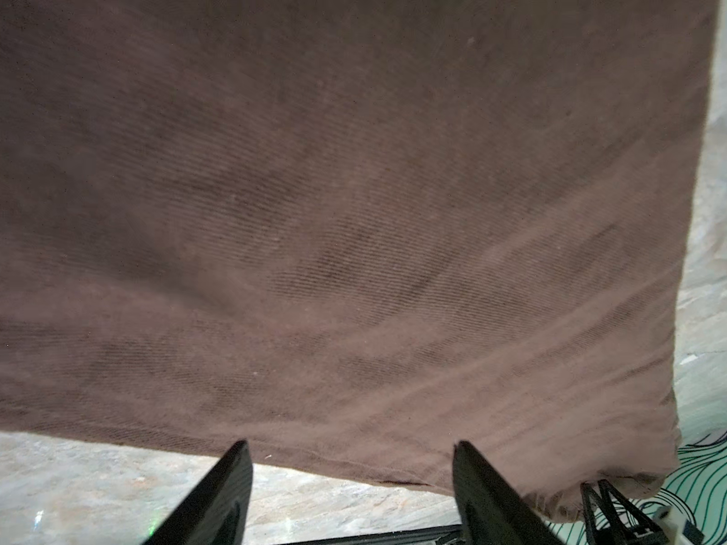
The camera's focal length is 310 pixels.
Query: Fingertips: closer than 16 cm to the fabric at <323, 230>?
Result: yes
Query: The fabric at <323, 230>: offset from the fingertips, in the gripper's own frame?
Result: left: 0.8 cm, then up: 5.7 cm, then forward: 3.3 cm
